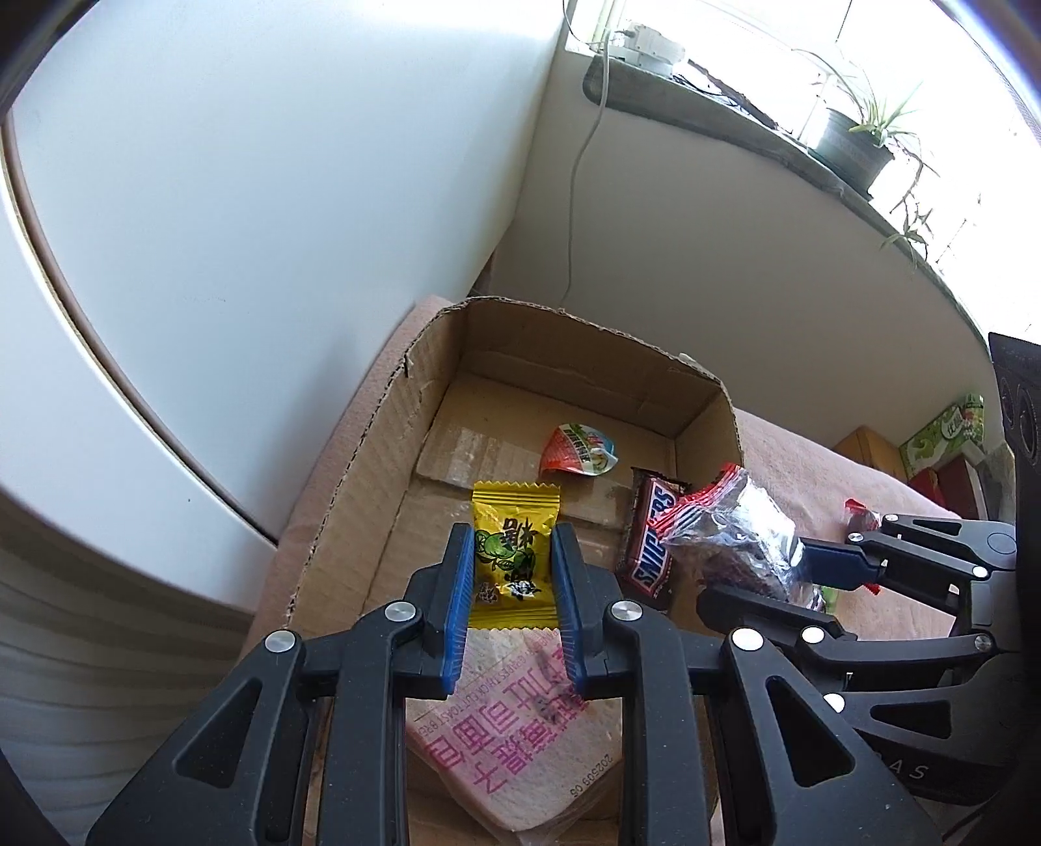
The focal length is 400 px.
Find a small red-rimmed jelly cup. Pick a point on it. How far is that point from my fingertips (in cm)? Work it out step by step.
Where the fingertips would meet: at (512, 537), depth ≈ 13.1 cm
Small red-rimmed jelly cup: at (580, 450), depth ≈ 21.1 cm
Forward = object depth - fingertip depth = 21.1 - 13.1 = 8.0 cm
Right of the fingertips ≈ 3.6 cm
Down from the fingertips ≈ -2.6 cm
Total distance = sqrt(forward^2 + right^2 + down^2) = sqrt(8.0^2 + 3.6^2 + (-2.6)^2) = 9.1 cm
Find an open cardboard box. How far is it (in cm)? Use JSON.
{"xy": [378, 469], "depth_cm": 16.8}
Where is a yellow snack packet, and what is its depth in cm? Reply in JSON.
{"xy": [514, 560], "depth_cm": 11.4}
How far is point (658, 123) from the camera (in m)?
0.42
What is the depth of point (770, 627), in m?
0.09
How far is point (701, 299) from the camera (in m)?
0.63
